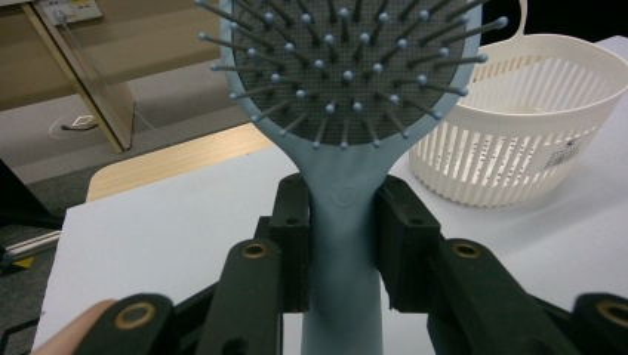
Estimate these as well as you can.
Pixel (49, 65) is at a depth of 133.8 cm.
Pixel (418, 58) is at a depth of 7.8 cm.
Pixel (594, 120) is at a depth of 22.2 cm.
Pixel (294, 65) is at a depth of 8.1 cm.
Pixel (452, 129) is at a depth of 23.9 cm.
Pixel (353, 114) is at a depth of 8.4 cm.
